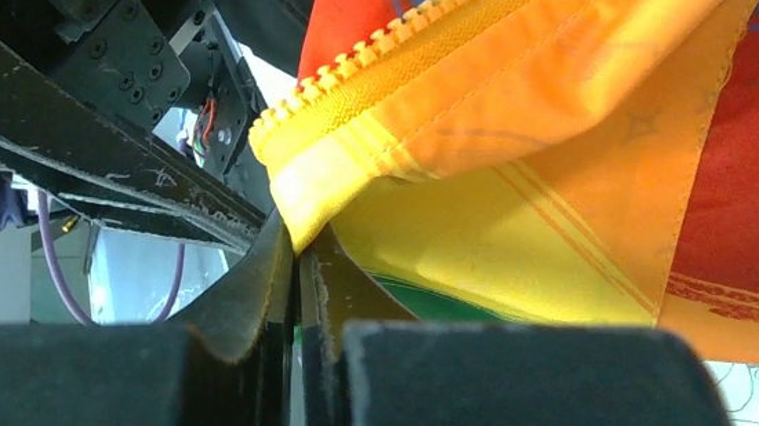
State the distance between the gripper fingertips and the zipper teeth. -> 5.5 centimetres.
